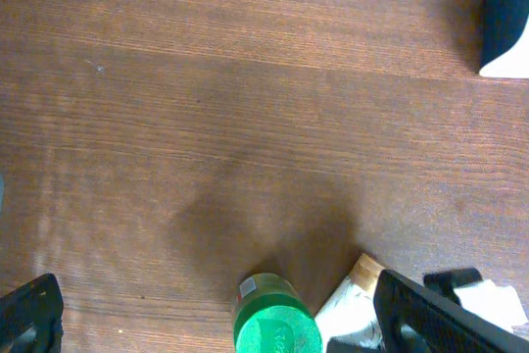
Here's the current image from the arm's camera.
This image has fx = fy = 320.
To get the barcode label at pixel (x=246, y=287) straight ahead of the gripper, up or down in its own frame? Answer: down
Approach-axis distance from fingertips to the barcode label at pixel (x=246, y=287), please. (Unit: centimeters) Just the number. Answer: 14
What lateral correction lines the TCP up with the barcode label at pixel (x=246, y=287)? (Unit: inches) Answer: right 1
